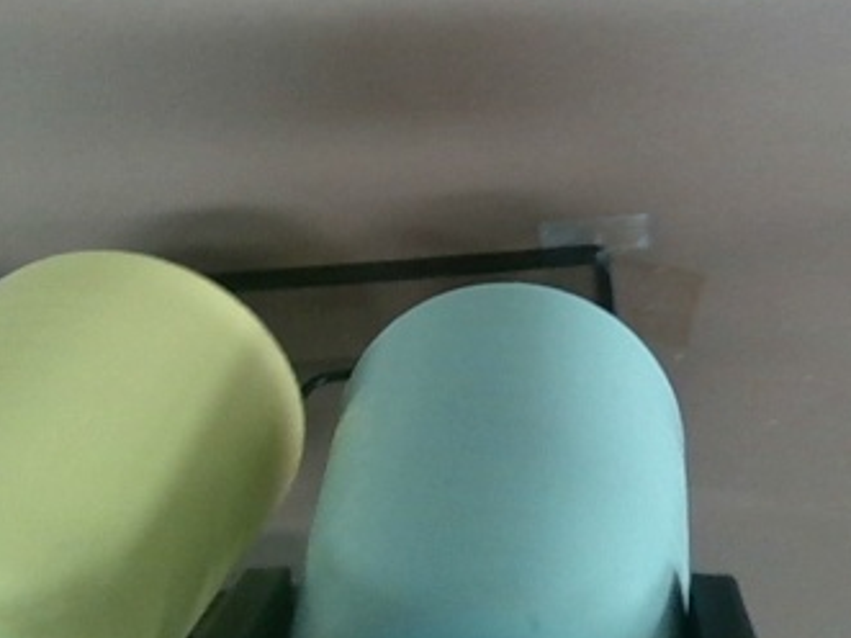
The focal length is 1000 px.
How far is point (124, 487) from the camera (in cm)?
15.6
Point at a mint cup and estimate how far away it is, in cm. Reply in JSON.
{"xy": [484, 541], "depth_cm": 12.9}
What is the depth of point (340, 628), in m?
0.12
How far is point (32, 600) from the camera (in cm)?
13.5
